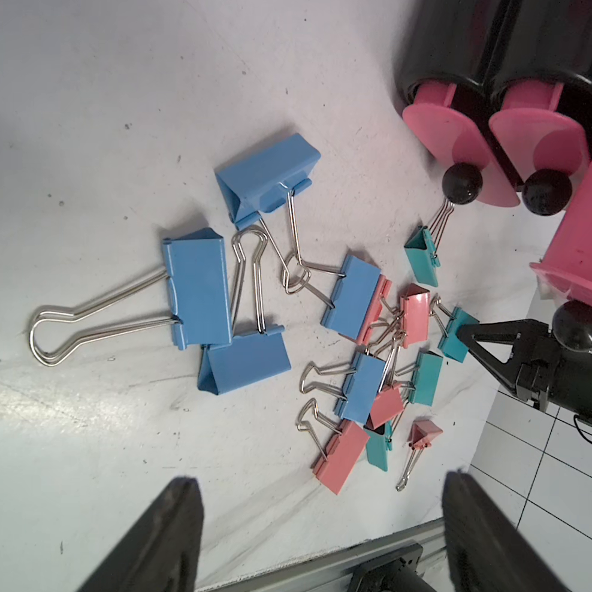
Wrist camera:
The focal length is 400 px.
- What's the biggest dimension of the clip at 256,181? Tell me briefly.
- Approximately 5 centimeters.
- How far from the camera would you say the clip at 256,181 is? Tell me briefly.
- 19 centimeters, roughly.
